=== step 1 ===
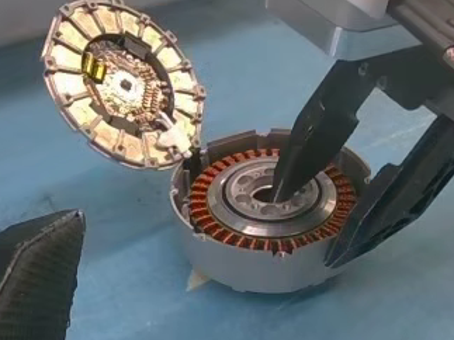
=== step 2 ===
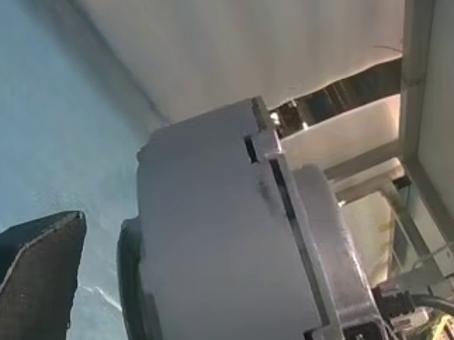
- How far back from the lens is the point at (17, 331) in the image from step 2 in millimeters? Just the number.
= 74
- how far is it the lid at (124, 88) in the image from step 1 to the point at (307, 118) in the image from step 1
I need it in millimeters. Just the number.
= 91
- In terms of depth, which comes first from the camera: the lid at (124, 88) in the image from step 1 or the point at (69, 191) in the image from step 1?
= lid at (124, 88) in the image from step 1
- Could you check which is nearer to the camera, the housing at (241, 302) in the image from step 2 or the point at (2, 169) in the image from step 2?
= housing at (241, 302) in the image from step 2
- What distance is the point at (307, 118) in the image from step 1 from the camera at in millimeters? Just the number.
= 236
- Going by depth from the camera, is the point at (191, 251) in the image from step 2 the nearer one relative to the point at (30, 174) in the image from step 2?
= yes
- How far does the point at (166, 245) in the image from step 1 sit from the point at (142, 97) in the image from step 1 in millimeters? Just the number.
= 75
